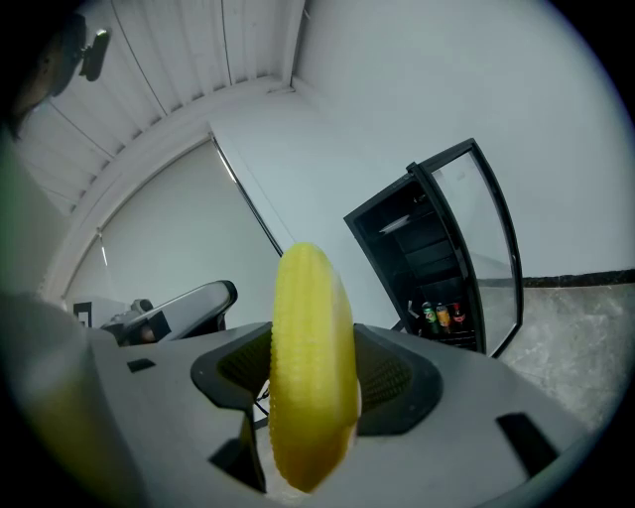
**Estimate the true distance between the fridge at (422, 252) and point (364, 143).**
around 102.0 cm

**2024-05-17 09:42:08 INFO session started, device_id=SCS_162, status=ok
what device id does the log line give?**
the device id is SCS_162.

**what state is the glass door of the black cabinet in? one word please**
open

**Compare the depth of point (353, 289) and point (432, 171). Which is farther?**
point (353, 289)

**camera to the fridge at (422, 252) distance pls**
around 81.1 cm

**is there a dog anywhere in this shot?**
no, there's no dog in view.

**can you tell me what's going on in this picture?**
a gripper is holding a yellow, corn-like object in a white-walled room, with a small black fridge holding a few drinks in the background.

